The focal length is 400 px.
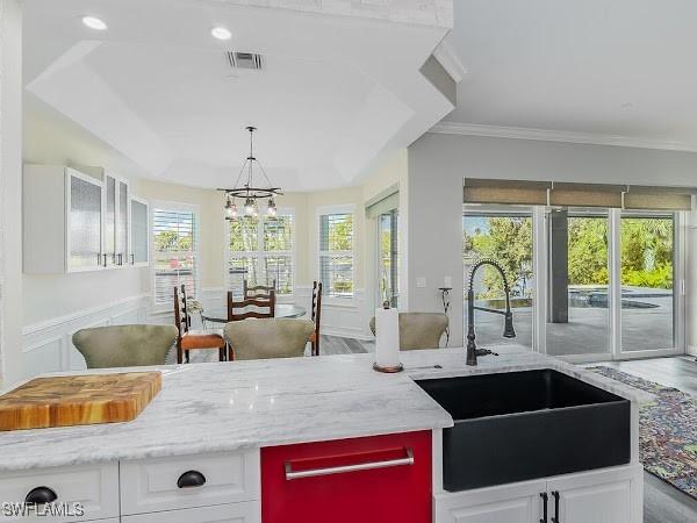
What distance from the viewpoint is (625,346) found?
5306 mm

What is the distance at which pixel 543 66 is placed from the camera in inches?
122

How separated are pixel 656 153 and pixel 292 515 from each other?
5989mm

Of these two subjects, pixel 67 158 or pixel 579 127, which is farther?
pixel 579 127

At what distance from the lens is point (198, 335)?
12.5 ft

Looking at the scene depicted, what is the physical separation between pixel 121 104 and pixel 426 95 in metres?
2.85

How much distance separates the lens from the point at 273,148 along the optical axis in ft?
17.7

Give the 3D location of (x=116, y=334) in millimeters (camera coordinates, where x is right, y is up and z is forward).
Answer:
(-1321, -413, 2250)

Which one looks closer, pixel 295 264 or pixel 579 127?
pixel 579 127

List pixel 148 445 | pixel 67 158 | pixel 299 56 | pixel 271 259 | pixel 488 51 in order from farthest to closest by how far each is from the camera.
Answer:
1. pixel 271 259
2. pixel 67 158
3. pixel 488 51
4. pixel 299 56
5. pixel 148 445

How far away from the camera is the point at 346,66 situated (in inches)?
121

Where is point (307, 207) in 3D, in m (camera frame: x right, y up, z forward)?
(-0.75, 0.98, 7.15)

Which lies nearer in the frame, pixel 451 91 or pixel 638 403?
pixel 638 403

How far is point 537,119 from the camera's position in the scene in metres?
4.21

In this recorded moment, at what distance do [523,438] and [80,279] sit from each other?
4.15m

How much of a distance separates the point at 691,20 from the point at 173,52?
3427 millimetres

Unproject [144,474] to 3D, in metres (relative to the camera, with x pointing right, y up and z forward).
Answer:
(-0.57, -0.59, 1.10)

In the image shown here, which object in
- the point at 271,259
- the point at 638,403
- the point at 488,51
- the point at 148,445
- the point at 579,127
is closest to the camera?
the point at 148,445

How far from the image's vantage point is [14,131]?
1562mm

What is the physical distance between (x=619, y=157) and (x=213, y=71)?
476cm

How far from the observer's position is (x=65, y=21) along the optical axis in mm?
1965

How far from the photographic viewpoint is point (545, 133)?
4.60m

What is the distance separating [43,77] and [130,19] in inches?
49.0
